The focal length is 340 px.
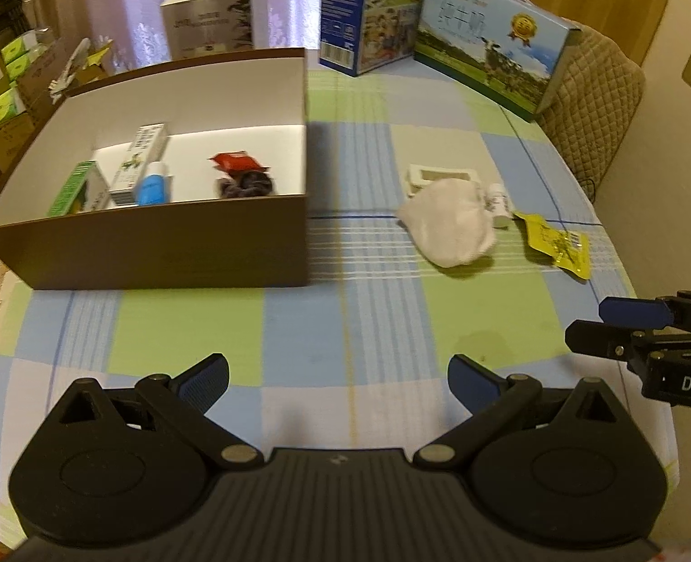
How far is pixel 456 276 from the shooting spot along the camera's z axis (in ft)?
1.06

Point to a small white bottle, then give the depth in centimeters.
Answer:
(499,203), 34.6 centimeters

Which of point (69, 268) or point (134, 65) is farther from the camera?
point (134, 65)

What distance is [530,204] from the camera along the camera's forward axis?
38.7cm

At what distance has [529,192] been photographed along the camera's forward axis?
39.9 centimetres

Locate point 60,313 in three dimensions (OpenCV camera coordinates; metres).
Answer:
(-0.301, 0.036, 0.262)

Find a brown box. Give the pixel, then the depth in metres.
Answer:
(166, 241), 0.225 metres

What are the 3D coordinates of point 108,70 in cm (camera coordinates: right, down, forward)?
(-74.4, -66.1, 70.8)

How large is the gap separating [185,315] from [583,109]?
0.94 meters

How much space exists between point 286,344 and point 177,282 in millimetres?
115

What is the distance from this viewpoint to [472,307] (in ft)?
1.00

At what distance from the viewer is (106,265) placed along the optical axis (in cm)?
24.5

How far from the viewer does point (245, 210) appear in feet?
0.68

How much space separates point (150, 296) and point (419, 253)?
26.8 centimetres

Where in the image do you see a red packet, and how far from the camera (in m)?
(234, 162), 0.339 m

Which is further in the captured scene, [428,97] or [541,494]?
[428,97]

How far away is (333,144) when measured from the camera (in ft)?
1.34

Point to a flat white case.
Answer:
(438, 176)

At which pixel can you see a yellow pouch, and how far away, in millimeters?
[558,243], 334 millimeters

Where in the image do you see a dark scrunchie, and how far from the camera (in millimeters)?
(248, 184), 324 millimeters

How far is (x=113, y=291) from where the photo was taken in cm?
28.3

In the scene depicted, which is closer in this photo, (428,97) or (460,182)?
(460,182)

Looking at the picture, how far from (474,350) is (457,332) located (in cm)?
2.3
